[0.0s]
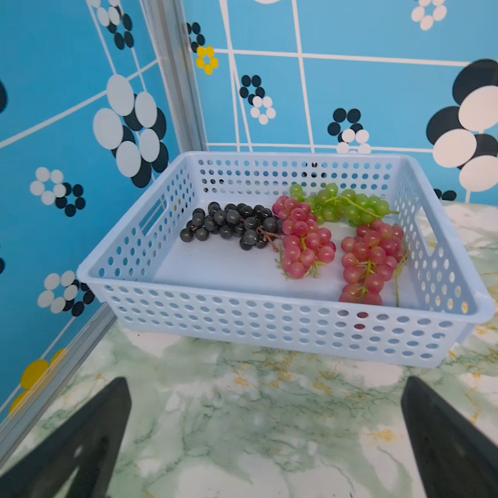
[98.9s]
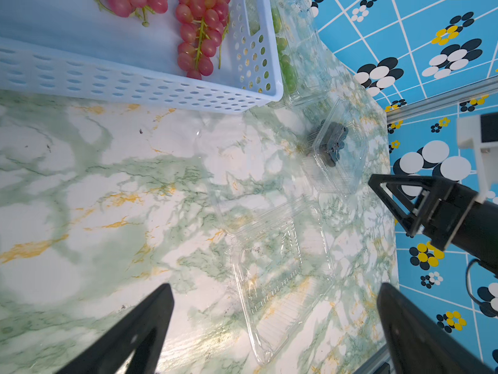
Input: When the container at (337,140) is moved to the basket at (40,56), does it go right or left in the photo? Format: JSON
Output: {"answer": "left"}
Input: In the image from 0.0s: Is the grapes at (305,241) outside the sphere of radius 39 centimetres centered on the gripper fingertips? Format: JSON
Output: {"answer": false}
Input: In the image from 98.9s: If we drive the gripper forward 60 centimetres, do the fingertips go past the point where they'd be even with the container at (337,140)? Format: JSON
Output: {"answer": true}
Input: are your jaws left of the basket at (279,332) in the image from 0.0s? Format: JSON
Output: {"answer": true}
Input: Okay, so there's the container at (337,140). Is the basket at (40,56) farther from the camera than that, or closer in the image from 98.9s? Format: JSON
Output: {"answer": "closer"}
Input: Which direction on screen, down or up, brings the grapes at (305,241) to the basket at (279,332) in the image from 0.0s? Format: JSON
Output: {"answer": "down"}
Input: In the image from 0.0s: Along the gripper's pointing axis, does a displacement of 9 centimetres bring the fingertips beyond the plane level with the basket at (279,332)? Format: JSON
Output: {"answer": false}
